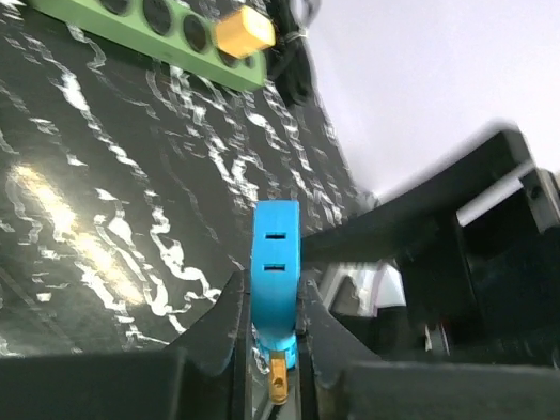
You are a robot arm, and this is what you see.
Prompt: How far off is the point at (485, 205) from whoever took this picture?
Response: Around 0.187 m

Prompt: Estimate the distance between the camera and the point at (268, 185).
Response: Around 0.528 m

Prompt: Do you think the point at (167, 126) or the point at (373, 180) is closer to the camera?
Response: The point at (167, 126)

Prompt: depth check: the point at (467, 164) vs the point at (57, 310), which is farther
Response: The point at (57, 310)

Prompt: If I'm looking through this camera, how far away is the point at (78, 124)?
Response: Around 0.326 m

